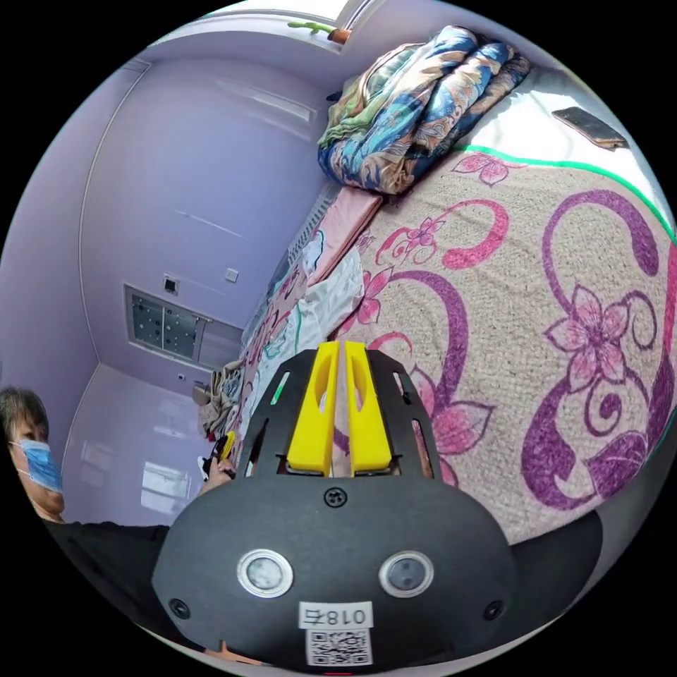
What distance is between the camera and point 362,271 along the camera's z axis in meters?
0.350

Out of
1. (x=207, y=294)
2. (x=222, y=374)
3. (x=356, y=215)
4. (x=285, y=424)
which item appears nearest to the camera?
(x=285, y=424)

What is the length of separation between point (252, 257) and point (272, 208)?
1.371 feet

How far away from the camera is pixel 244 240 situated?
1.290 m

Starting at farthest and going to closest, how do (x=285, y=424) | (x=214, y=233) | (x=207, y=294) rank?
(x=207, y=294), (x=214, y=233), (x=285, y=424)

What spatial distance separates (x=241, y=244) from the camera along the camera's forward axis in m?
1.310

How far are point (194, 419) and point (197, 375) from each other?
2.486ft

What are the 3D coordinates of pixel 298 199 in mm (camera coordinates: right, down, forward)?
(-300, -1036, 1158)

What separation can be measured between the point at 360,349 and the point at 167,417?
10.916ft

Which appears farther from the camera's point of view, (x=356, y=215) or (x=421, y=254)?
(x=356, y=215)

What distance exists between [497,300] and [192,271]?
1.944m

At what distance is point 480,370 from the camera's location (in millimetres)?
132

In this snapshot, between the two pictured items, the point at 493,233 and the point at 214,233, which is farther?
the point at 214,233

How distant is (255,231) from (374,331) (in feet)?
4.855

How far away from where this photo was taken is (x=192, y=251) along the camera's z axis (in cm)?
123.3

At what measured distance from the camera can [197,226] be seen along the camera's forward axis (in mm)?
1109

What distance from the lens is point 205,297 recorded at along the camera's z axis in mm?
1549

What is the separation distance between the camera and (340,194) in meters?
0.594

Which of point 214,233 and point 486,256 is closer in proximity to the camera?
point 486,256

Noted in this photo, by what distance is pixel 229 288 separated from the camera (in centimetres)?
154.5

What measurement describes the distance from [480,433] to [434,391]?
56 mm

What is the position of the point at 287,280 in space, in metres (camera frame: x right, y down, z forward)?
(-0.275, -0.339, 0.960)

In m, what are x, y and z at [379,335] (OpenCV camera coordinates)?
(0.048, -0.015, 0.250)
